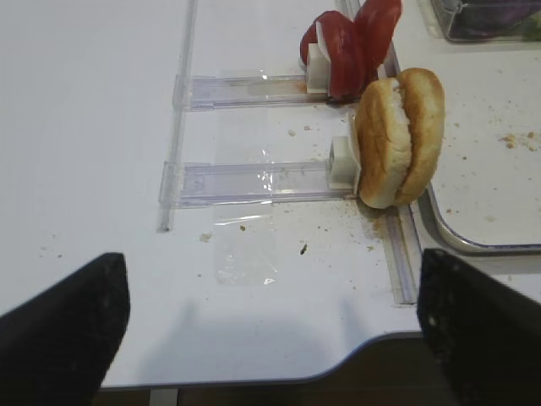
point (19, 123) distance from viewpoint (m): 0.374
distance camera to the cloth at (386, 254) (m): No cloth visible.
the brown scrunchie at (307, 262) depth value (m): No brown scrunchie in view.
